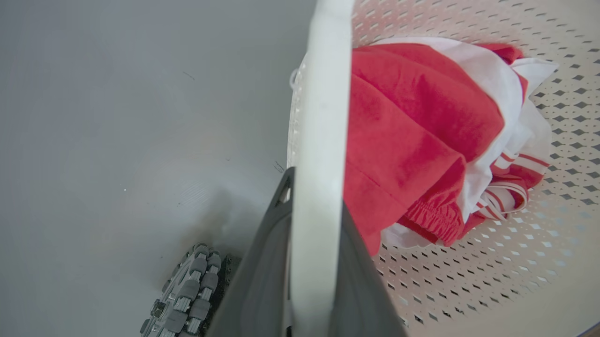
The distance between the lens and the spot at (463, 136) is 0.151 m.
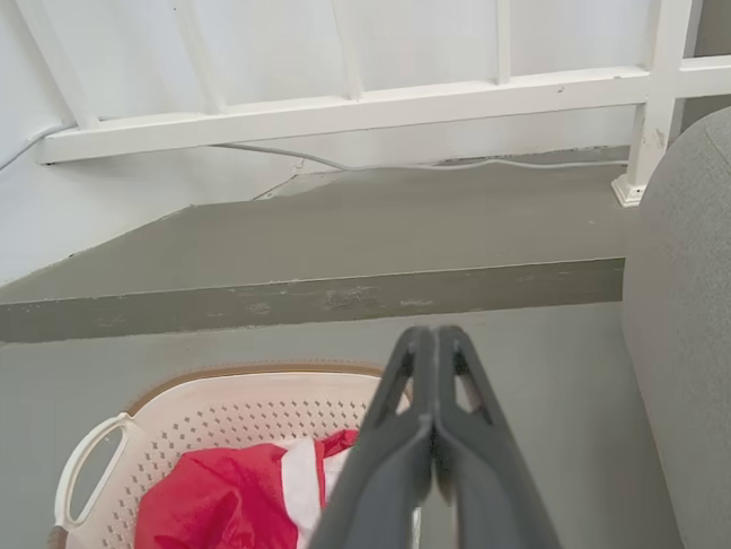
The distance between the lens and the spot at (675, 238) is 0.400 m.
